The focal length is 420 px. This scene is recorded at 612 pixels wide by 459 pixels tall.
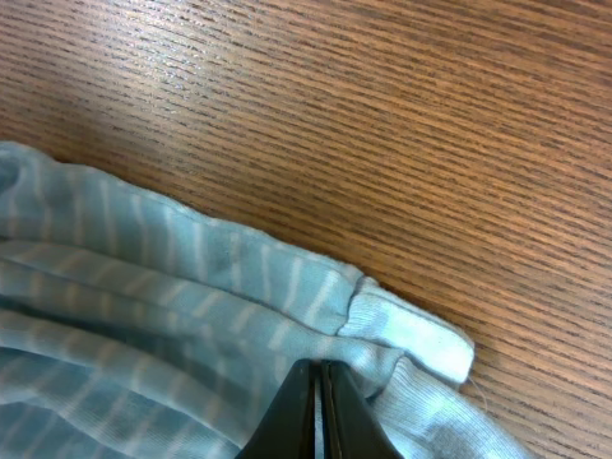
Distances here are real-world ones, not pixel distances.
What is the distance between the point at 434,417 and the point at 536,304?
38 mm

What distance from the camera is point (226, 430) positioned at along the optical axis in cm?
11.7

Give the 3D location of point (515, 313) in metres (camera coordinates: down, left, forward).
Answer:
(0.021, -0.052, 0.099)

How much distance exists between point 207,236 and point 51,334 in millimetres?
60

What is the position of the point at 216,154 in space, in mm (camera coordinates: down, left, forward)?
(-20, 24, 112)

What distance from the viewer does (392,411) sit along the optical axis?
105 millimetres

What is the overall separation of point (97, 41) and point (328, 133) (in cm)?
7.0

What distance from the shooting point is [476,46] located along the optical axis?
0.302 feet

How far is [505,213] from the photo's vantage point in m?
0.096

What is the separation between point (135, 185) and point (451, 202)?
0.086m

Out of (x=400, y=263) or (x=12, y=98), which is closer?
(x=400, y=263)

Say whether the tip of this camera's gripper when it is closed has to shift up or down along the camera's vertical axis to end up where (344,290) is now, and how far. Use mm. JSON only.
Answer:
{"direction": "up", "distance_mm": 19}

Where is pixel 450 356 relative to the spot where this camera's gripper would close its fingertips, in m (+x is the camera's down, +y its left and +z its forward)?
(-0.003, -0.031, 0.006)

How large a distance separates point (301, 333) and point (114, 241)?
0.061m

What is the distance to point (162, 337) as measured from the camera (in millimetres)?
121

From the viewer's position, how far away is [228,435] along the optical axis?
0.381 feet

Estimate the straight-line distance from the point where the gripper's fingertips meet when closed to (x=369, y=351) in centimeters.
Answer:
1.5

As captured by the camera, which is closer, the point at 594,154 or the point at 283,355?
the point at 594,154

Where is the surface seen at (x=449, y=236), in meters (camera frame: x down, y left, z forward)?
(0.002, -0.035, 0.100)

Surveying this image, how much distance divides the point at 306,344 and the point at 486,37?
0.283 ft

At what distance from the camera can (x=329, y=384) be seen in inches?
3.08

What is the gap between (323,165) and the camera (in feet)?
0.344

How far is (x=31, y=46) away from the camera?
4.76 inches

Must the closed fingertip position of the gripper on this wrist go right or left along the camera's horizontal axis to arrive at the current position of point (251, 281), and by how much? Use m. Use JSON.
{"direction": "left", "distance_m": 0.019}

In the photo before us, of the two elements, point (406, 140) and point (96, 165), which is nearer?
point (406, 140)
